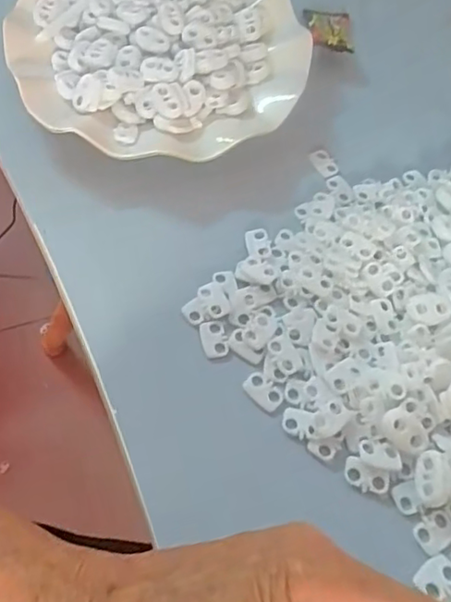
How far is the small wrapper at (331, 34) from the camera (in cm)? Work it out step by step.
Endpoints: (305, 24), (351, 24)
Physical size ≈ 3.0 cm
Size in pixels = 351 - 305 = 46 px
Focal length ≈ 600 px
Distance = focal length * physical size / size in pixels = 600 * 3.0 / 46 = 39.1 cm
